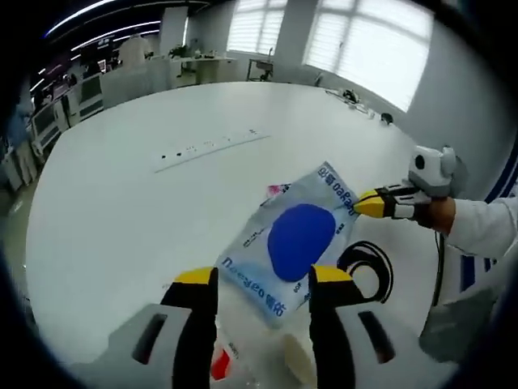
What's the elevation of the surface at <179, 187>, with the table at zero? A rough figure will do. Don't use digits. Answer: zero inches
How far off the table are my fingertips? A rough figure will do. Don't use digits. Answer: three inches
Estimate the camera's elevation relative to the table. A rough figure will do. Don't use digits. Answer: eight inches
